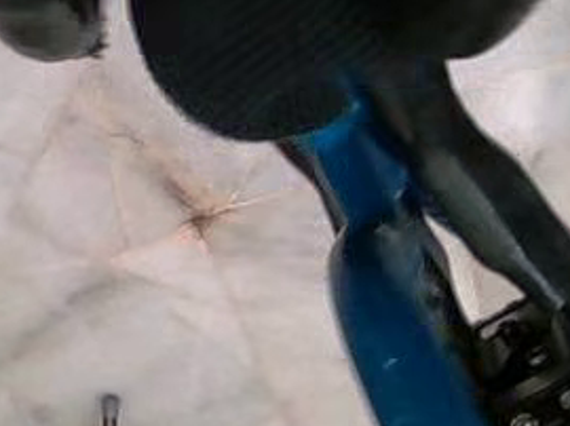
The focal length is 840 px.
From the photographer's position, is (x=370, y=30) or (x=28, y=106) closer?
(x=370, y=30)

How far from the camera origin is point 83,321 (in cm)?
116.2

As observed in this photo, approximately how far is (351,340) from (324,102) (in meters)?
0.035

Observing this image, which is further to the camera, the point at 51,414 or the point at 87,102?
the point at 51,414

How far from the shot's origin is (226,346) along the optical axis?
1.204 metres

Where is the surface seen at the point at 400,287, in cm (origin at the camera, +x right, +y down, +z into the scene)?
(1.5, 1.0, 11.8)

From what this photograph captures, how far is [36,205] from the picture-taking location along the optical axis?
104.1cm

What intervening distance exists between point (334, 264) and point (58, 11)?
0.193ft

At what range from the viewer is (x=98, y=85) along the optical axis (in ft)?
3.107

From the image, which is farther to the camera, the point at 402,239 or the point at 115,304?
the point at 115,304

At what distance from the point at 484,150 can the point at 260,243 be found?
2.971 ft

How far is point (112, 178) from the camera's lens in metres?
1.024

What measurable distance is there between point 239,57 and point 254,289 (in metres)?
1.066

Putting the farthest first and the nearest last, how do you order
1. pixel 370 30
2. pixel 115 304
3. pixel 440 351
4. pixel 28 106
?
1. pixel 115 304
2. pixel 28 106
3. pixel 440 351
4. pixel 370 30

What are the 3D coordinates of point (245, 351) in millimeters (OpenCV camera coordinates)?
(-58, 194, 1211)

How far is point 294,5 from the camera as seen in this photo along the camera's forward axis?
0.081m

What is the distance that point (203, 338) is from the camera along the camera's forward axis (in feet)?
3.915

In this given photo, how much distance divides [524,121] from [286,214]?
0.303m

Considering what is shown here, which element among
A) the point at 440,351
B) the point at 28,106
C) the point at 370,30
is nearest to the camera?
the point at 370,30

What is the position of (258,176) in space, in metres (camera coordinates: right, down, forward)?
(-0.034, -0.046, 1.035)

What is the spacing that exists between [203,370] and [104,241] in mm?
266

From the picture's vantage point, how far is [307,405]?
1286 millimetres

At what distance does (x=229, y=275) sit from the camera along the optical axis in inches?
44.36
